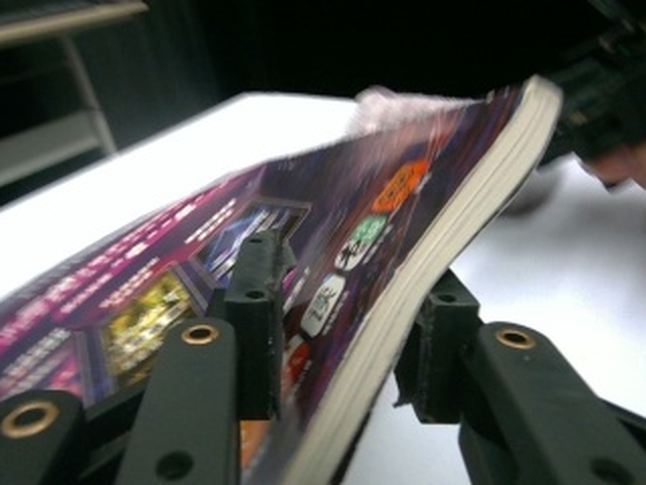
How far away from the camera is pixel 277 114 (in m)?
0.51

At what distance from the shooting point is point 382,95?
349 mm

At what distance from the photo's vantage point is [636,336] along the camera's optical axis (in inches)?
8.03

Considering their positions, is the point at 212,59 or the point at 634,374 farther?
the point at 212,59

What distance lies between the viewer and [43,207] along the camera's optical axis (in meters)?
0.38

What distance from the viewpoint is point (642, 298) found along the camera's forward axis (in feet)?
0.73

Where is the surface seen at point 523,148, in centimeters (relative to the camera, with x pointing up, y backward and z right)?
(2.2, -10.7, 4.7)

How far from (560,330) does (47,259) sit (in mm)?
326

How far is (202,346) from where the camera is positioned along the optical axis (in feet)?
0.22

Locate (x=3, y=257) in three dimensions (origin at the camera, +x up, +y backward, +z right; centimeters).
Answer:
(-1.1, -31.2, -24.3)

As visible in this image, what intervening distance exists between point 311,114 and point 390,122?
0.20m

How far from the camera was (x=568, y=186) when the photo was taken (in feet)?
1.03

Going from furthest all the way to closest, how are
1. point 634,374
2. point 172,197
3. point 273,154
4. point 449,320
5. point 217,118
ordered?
point 217,118, point 273,154, point 172,197, point 634,374, point 449,320

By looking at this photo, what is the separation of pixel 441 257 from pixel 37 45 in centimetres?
186.6

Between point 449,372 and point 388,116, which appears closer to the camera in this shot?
point 449,372

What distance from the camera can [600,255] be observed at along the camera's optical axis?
0.824ft

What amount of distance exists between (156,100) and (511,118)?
80.88 inches
